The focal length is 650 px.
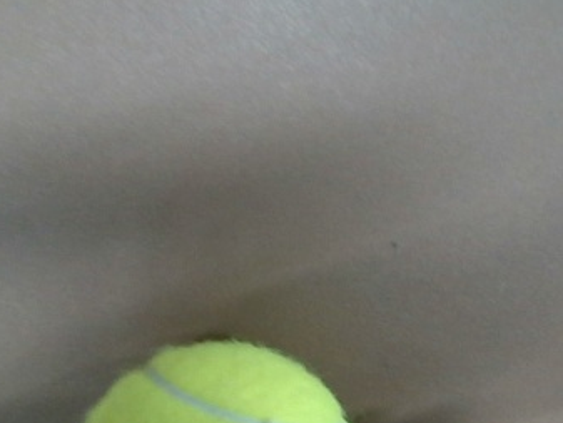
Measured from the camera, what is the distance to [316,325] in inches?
6.72

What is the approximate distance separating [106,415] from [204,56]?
0.280 ft

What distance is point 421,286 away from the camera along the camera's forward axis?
170 mm

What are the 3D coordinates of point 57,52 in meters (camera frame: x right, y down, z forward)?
(-0.053, -0.037, 0.153)

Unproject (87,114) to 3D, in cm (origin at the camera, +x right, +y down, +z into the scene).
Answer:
(-4.7, -2.3, 15.6)

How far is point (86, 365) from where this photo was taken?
6.67 inches

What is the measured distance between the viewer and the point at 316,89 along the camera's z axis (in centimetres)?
15.8

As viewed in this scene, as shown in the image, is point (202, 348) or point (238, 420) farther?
point (202, 348)

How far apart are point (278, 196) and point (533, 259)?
70mm

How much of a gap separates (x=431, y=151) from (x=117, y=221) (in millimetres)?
81

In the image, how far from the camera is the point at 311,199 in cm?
16.4

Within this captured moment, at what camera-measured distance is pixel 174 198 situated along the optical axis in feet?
0.530

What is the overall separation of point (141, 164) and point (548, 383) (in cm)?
12.5

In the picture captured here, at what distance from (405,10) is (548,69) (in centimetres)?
3.9

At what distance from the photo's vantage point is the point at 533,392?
0.584 feet

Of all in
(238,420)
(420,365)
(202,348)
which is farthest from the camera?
(420,365)

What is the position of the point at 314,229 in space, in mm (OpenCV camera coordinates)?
(8, 5, 165)

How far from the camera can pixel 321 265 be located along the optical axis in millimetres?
167

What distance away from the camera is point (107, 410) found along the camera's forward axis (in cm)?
14.0

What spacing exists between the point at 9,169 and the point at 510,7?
127 millimetres

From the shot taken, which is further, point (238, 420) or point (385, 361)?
point (385, 361)

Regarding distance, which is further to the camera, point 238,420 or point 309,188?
point 309,188

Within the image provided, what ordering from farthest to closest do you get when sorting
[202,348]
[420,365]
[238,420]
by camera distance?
[420,365] → [202,348] → [238,420]
